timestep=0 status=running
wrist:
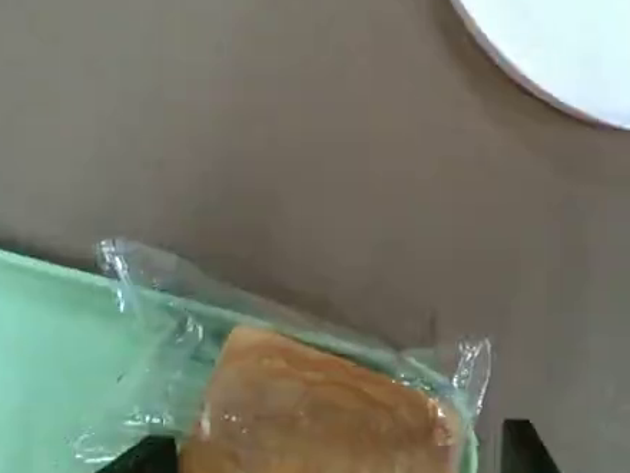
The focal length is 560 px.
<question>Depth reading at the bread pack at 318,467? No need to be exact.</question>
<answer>6 inches</answer>
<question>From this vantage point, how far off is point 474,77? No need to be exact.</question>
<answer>8 inches</answer>
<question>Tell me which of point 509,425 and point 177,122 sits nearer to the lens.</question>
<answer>Point 509,425</answer>
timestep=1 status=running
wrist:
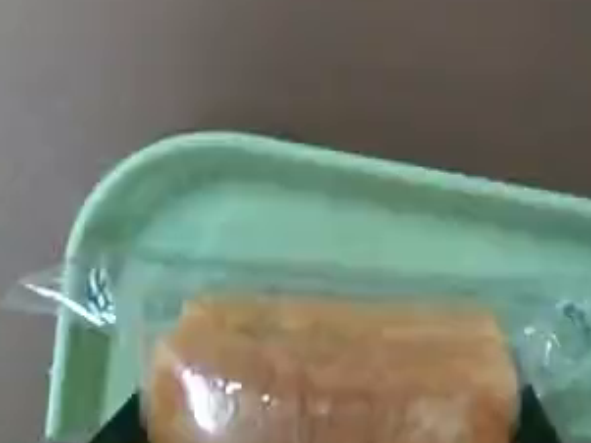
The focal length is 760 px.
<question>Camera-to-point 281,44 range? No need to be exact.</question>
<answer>7 inches</answer>
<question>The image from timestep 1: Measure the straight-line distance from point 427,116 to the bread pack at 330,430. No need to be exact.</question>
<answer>3 inches</answer>
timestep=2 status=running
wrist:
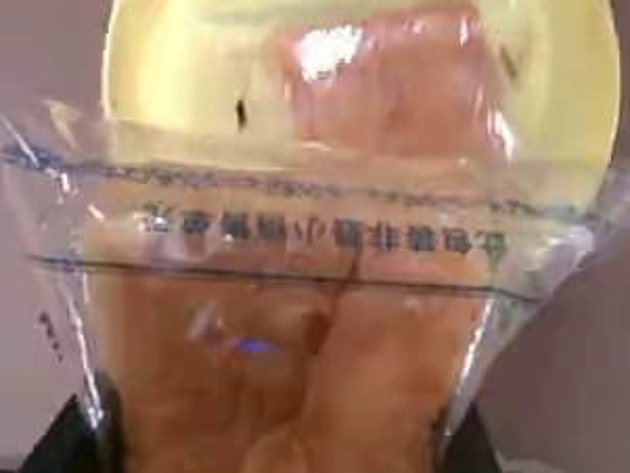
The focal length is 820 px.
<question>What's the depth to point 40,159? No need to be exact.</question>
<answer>6 inches</answer>
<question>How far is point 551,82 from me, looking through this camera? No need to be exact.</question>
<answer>12 inches</answer>
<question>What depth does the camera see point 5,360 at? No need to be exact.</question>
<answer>12 inches</answer>
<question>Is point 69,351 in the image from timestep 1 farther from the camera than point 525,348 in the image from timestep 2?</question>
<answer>No</answer>
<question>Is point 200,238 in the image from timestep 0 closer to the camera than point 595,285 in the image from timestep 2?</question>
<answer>Yes</answer>
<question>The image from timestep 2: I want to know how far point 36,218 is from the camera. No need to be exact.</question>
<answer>6 inches</answer>
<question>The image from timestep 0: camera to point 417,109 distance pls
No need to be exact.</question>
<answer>8 inches</answer>
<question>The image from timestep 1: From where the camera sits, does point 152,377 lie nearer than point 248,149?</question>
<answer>Yes</answer>
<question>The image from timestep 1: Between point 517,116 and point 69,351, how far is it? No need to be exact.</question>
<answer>4 inches</answer>
